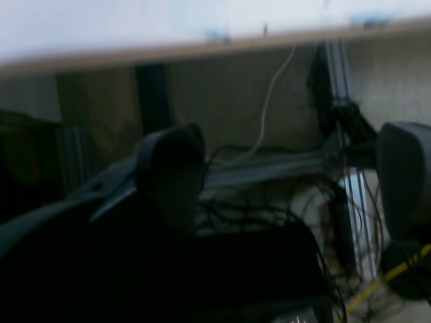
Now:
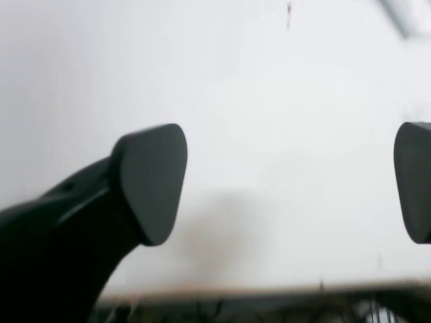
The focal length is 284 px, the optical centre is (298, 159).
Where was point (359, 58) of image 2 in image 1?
out of view
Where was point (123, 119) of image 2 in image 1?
out of view
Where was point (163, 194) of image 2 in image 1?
on the gripper
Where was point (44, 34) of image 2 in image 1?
out of view
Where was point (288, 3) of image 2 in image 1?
out of view
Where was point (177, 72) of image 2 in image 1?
out of view
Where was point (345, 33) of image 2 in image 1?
out of view
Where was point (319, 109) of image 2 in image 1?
out of view
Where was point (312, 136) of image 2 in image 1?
out of view
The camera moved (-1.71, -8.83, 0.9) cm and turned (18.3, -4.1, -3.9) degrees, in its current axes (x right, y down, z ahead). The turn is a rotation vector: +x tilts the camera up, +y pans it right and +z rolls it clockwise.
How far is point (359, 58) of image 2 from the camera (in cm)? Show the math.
Match in image 1: out of view, so can't triangulate
Estimated depth ≈ 20.9 cm
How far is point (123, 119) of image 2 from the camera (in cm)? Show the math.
Match in image 1: out of view, so can't triangulate
Estimated depth ≈ 19.7 cm
